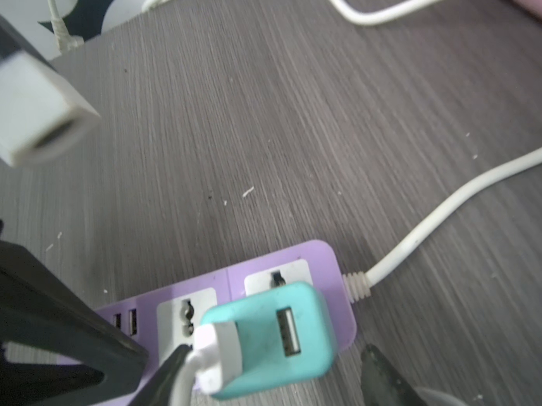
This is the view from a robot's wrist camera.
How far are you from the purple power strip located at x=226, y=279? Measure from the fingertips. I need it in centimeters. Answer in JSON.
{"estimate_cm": 5.1}

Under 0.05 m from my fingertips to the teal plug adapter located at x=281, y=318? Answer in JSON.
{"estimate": true}

